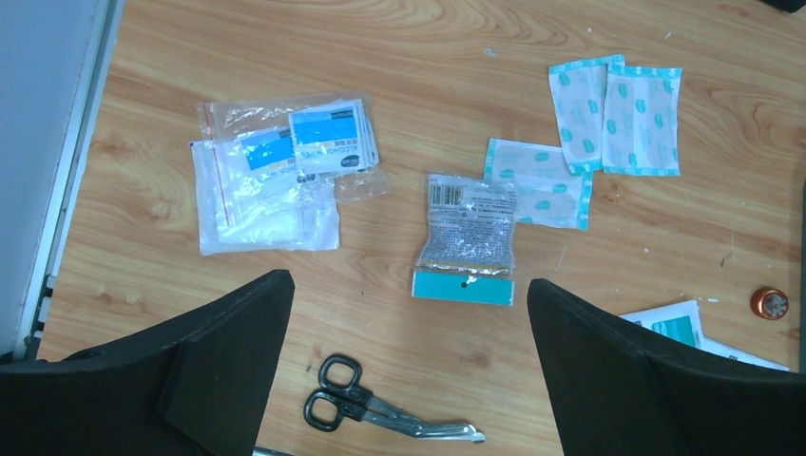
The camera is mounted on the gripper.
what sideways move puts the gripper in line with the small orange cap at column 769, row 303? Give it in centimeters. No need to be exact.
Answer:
Right: 29cm.
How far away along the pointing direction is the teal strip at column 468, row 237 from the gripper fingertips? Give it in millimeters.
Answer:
118mm.
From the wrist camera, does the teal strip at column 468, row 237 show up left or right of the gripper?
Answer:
Right.
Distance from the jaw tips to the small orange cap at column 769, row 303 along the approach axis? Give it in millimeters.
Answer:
90mm.
